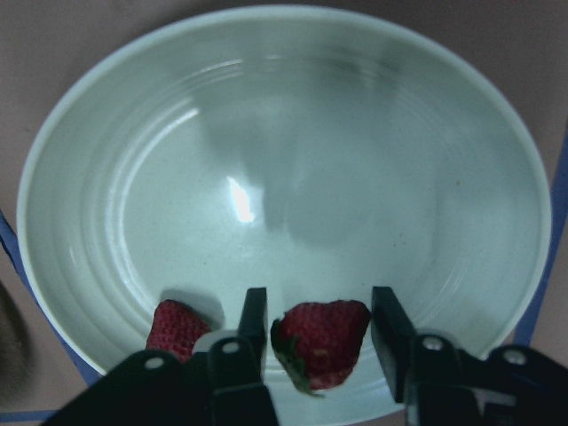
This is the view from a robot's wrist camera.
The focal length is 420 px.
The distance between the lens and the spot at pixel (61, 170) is 14.4 centimeters.
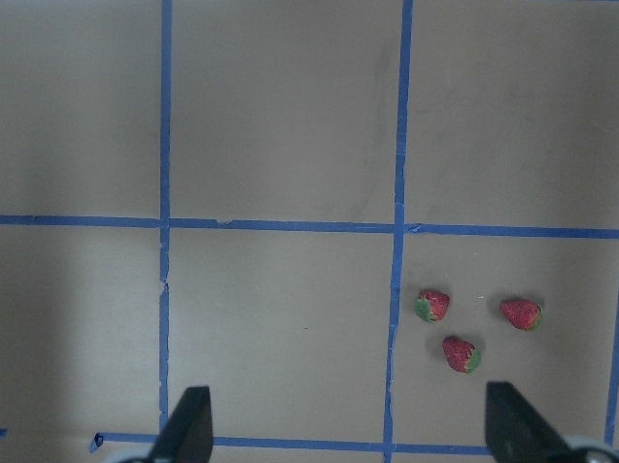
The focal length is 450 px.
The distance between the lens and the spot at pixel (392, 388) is 48.6 centimeters.
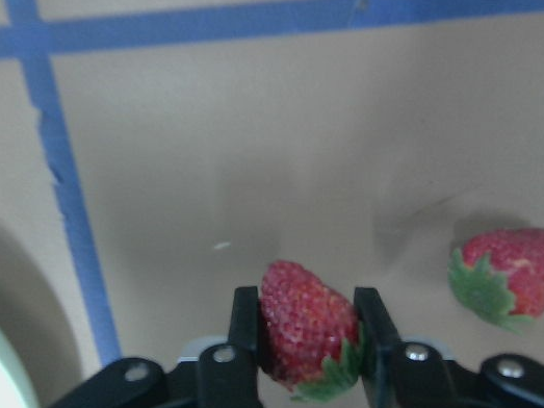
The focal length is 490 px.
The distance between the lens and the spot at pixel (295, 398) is 13.9 centimeters.
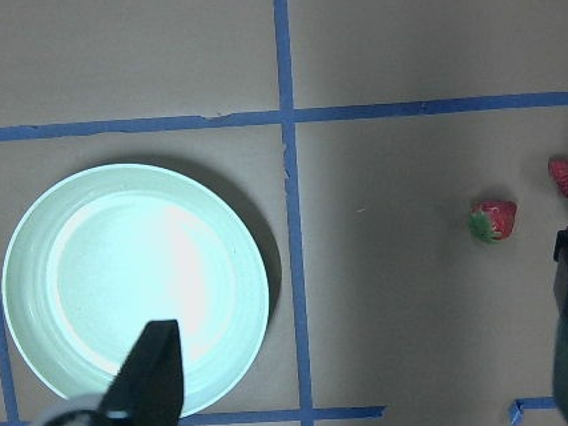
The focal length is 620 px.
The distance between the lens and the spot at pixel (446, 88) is 43.7 centimeters.
